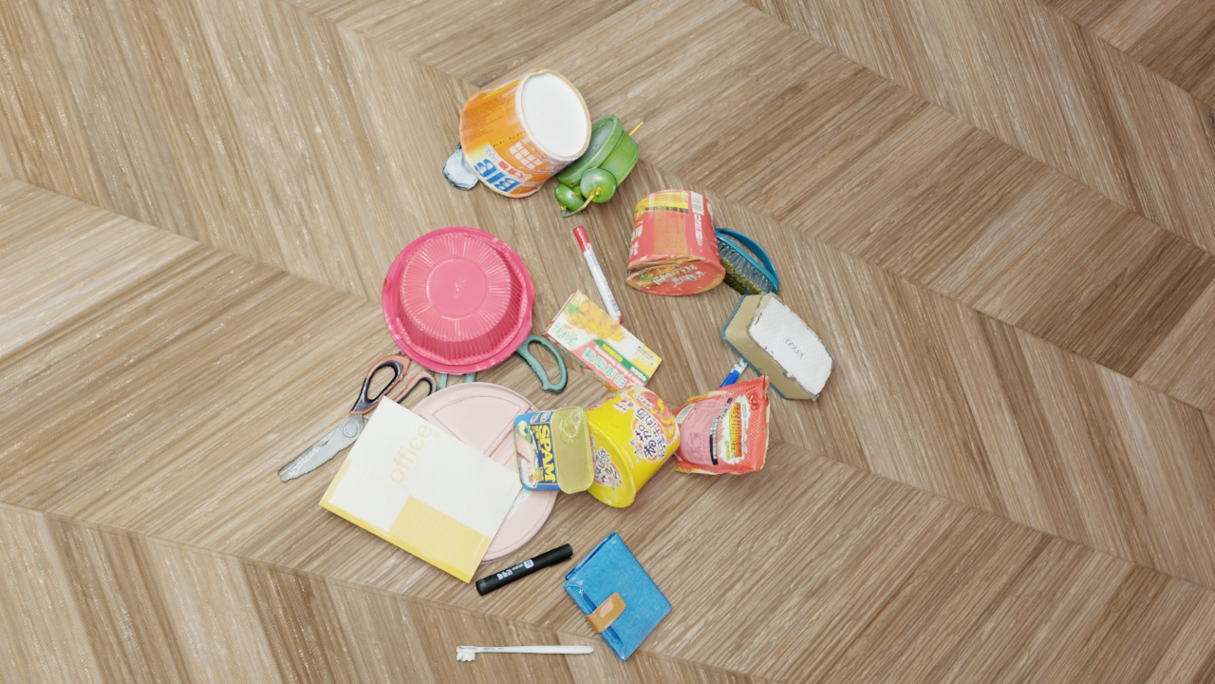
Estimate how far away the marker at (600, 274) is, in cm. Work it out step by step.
Opposite edges: (577, 226), (618, 322)
Actual size across the line of sight: about 14.6 cm
Size in the image = sqrt((618 - 577)^2 + (322 - 226)^2) = 104 px
Focal length: about 870 px
Depth = focal length * actual size / size in the image = 870 * 14.6 / 104 = 122.1 cm
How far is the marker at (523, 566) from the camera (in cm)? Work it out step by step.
Opposite edges: (476, 589), (572, 549)
Actual size across the line of sight: about 13.3 cm
Size in the image = sqrt((572 - 476)^2 + (589 - 549)^2) = 104 px
Depth = focal length * actual size / size in the image = 870 * 13.3 / 104 = 111.3 cm
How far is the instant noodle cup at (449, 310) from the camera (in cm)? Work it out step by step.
Opposite edges: (381, 298), (535, 298)
Actual size across the line of sight: about 19.0 cm
Size in the image = 535 - 381 = 154 px
Depth = focal length * actual size / size in the image = 870 * 19.0 / 154 = 107.3 cm
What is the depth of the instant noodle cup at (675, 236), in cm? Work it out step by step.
Opposite edges: (675, 189), (675, 296)
Actual size across the line of sight: about 14.7 cm
Size in the image = 296 - 189 = 107 px
Depth = focal length * actual size / size in the image = 870 * 14.7 / 107 = 119.5 cm
